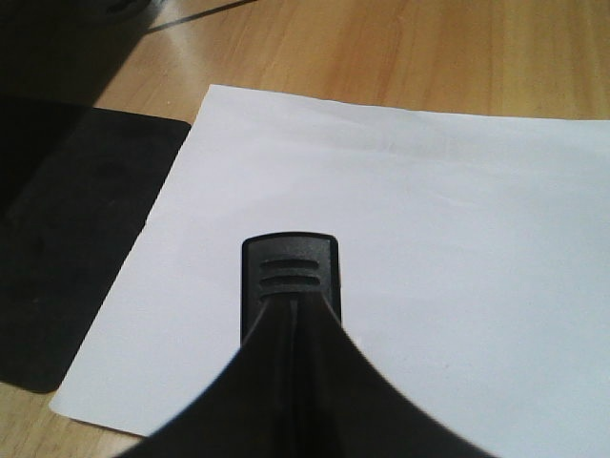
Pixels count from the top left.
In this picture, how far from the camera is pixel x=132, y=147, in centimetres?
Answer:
Looking through the camera, pixel x=132, y=147 is about 31.3 centimetres away.
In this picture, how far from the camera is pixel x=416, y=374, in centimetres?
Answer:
Looking through the camera, pixel x=416, y=374 is about 20.6 centimetres away.
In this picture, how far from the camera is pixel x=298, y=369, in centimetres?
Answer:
Looking through the camera, pixel x=298, y=369 is about 9.7 centimetres away.
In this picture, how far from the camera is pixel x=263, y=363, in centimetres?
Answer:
Looking through the camera, pixel x=263, y=363 is about 8.2 centimetres away.
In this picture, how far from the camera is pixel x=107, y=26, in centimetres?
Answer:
Looking through the camera, pixel x=107, y=26 is about 41.7 centimetres away.
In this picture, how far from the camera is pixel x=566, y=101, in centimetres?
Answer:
Looking through the camera, pixel x=566, y=101 is about 28.9 centimetres away.
